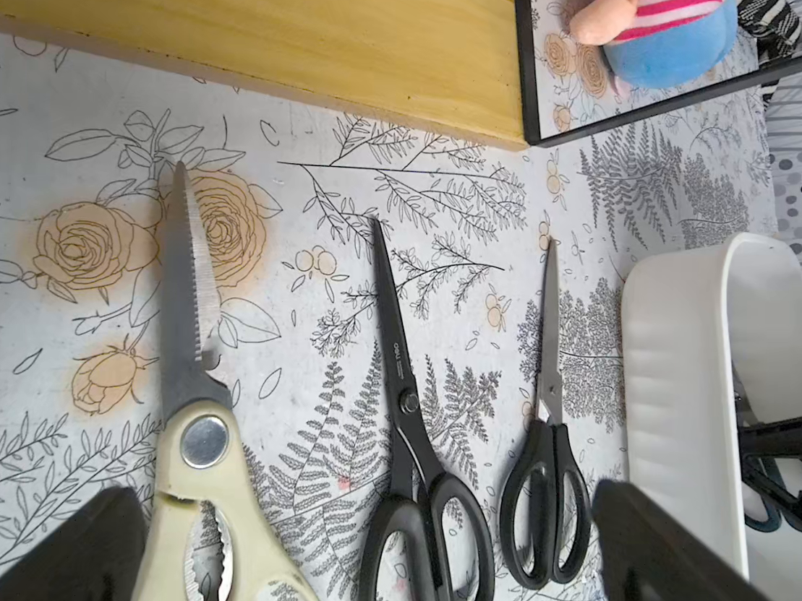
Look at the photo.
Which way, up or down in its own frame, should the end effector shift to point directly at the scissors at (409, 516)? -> down
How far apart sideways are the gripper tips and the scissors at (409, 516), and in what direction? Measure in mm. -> right: 22 mm
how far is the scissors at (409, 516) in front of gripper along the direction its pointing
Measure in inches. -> 2.7 in
